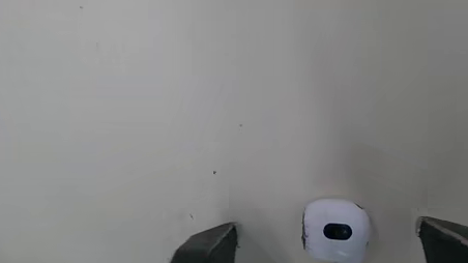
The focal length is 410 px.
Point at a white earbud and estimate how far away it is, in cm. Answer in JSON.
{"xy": [334, 223], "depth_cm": 9.7}
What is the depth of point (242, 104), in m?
0.09
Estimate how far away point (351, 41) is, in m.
0.09
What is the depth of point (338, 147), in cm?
9.6
